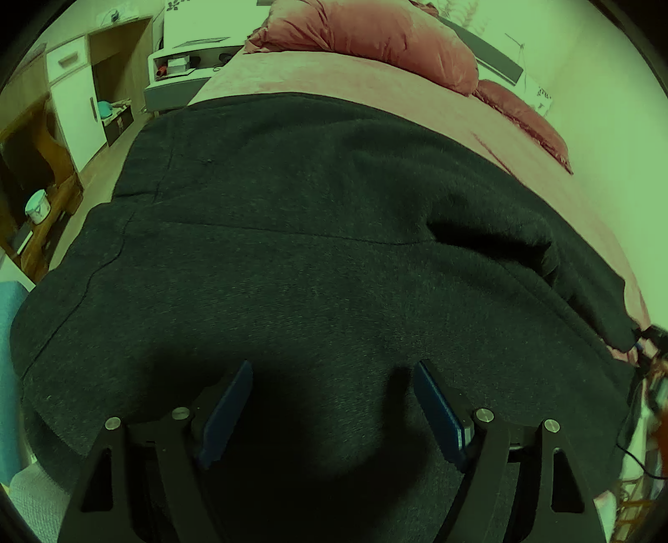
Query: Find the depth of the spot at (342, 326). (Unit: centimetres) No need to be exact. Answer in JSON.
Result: {"estimate_cm": 13}
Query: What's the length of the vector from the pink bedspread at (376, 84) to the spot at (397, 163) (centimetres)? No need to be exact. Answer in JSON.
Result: {"estimate_cm": 40}
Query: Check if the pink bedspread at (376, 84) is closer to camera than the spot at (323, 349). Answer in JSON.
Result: {"estimate": false}
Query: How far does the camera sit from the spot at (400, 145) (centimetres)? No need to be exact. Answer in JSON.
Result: {"estimate_cm": 19}
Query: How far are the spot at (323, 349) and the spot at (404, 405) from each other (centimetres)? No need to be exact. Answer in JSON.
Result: {"estimate_cm": 5}
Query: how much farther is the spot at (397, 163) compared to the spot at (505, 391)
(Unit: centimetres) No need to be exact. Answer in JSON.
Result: {"estimate_cm": 5}
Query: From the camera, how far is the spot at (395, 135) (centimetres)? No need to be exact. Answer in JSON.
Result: {"estimate_cm": 19}
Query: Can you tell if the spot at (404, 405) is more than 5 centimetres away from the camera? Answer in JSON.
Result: {"estimate": true}
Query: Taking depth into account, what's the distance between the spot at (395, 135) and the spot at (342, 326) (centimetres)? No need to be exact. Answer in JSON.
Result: {"estimate_cm": 18}
